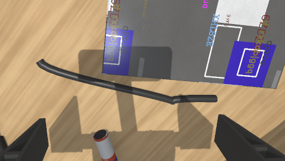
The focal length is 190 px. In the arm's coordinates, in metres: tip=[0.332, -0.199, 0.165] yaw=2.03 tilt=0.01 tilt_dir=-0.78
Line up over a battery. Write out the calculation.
Battery: at (105, 146)
Going straight down, the gripper lands at: (125, 76)
Error right in the picture ≈ -0.021 m
Error up in the picture ≈ -0.067 m
Picture right, in the arm's axes = (cos(yaw), sin(yaw)) = (cos(2.03), sin(2.03)) = (-0.443, 0.896)
Picture up, in the arm's axes = (-sin(yaw), cos(yaw)) = (-0.896, -0.443)
Move = error right × picture right + error up × picture up = -0.021 × (-0.443, 0.896) + (-0.067) × (-0.896, -0.443) = (0.069, 0.011) m
New position = tip + move = (0.332, -0.199) + (0.069, 0.011) = (0.401, -0.188) m
Length of the move = √(0.069² + 0.011²) = 0.070 m
Lined up to begin with (within 0.02 m)? 0.070 ≥ 0.02, so no
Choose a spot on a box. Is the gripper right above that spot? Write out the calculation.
Box: at (205, 12)
Going straight down, the gripper lands at: (125, 76)
Error right in the picture ≈ 0.053 m
Error up in the picture ≈ 0.061 m
Picture right, in the arm's axes = (cos(yaw), sin(yaw)) = (cos(2.03), sin(2.03)) = (-0.443, 0.896)
Picture up, in the arm's axes = (-sin(yaw), cos(yaw)) = (-0.896, -0.443)
Move = error right × picture right + error up × picture up = 0.053 × (-0.443, 0.896) + 0.061 × (-0.896, -0.443) = (-0.078, 0.020) m
New position = tip + move = (0.332, -0.199) + (-0.078, 0.020) = (0.254, -0.179) m
Length of the move = √((-0.078)² + 0.020²) = 0.081 m
Lined up (within 0.02 m)? 0.081 ≥ 0.02, so no
